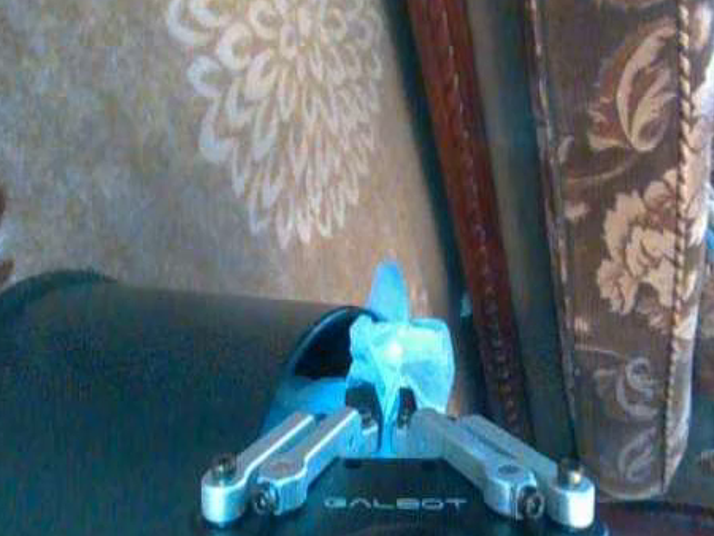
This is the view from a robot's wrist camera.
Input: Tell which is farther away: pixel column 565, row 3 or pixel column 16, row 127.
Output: pixel column 565, row 3
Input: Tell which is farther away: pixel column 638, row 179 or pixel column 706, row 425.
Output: pixel column 706, row 425
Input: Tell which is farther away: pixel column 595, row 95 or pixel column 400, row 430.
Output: pixel column 595, row 95
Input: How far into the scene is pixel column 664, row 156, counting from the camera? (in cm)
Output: 68.4
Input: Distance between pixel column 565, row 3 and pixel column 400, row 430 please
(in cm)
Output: 56.0
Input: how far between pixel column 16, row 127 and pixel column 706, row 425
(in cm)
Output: 129.3
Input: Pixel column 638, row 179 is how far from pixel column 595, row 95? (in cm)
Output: 12.2
